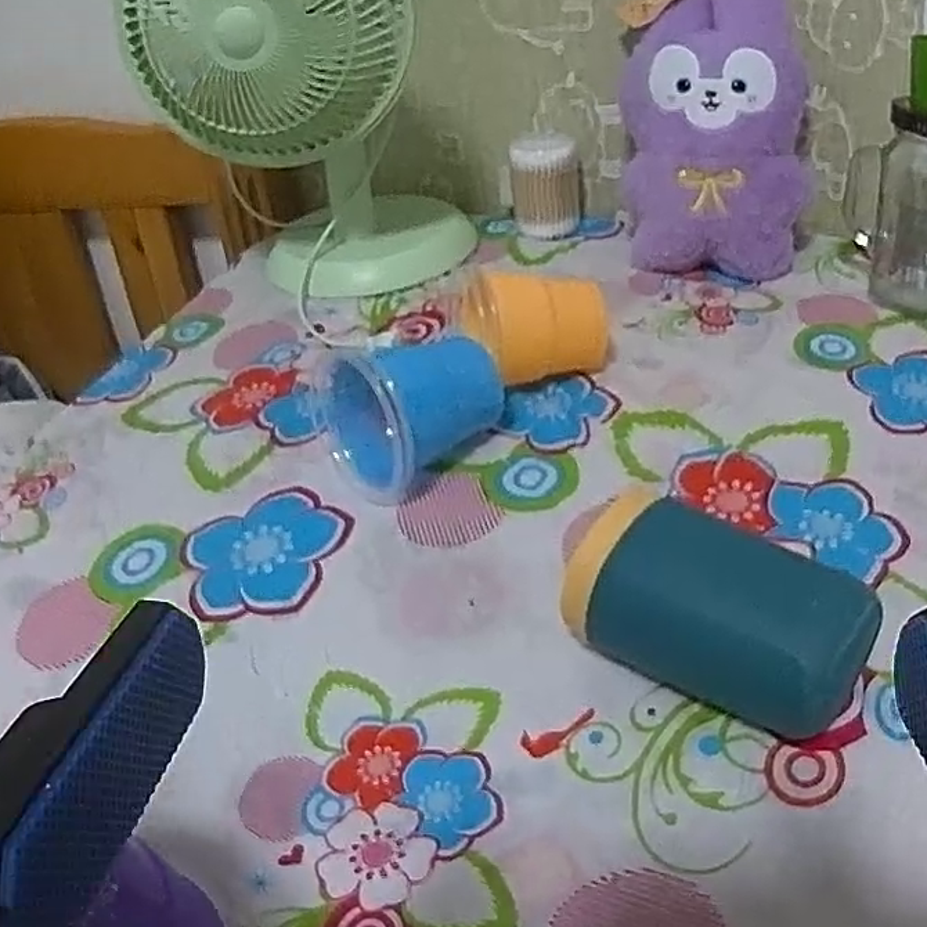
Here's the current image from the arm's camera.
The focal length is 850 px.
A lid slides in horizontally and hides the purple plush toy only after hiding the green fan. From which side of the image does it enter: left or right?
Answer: left
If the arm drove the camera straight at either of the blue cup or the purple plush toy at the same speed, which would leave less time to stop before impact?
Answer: the blue cup
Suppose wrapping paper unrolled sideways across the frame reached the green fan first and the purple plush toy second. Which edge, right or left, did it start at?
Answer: left
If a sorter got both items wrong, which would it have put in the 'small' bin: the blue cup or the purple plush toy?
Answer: the purple plush toy
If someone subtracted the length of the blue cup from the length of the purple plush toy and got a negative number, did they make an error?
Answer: yes
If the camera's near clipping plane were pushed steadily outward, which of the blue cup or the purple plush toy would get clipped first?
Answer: the blue cup
